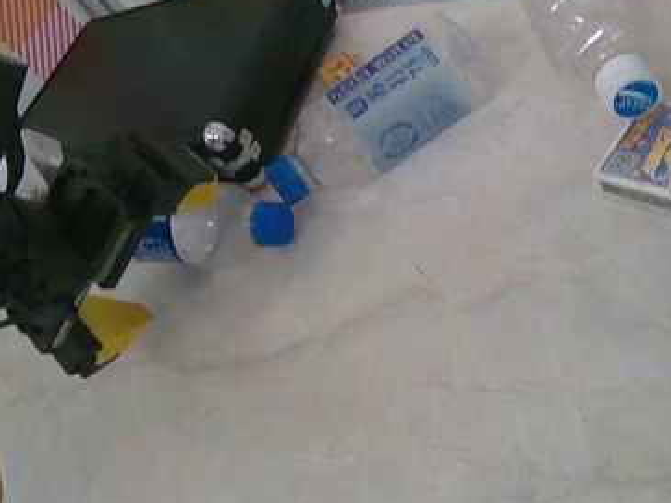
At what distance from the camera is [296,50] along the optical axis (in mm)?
570

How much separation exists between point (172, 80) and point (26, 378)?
254 mm

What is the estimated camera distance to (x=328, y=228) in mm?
491

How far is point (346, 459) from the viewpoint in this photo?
38.2 cm

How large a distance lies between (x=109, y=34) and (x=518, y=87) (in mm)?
421

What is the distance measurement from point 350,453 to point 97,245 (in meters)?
0.174

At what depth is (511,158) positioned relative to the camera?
1.463 feet

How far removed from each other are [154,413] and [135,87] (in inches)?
10.90

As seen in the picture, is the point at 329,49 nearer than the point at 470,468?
No

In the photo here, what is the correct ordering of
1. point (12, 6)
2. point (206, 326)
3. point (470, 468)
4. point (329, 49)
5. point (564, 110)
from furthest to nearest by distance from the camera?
point (12, 6) → point (329, 49) → point (206, 326) → point (564, 110) → point (470, 468)

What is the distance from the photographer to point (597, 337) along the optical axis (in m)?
0.353

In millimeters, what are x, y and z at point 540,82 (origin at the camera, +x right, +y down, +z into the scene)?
(136, -112, 472)

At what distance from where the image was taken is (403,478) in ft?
1.187

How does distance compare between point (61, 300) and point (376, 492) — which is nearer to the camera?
point (376, 492)

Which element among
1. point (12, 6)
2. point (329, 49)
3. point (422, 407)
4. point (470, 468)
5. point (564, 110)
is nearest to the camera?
point (470, 468)

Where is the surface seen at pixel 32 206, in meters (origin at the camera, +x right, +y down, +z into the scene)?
(-0.163, -0.025, 0.390)

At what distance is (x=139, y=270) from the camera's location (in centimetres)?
56.7

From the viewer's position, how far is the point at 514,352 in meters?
0.370

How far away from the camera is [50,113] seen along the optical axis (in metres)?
0.656

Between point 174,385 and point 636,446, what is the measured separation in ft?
0.924

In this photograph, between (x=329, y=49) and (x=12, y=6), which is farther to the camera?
(x=12, y=6)

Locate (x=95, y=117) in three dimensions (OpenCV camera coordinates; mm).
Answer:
(-202, -113, 605)

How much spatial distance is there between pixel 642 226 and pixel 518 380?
0.340 ft
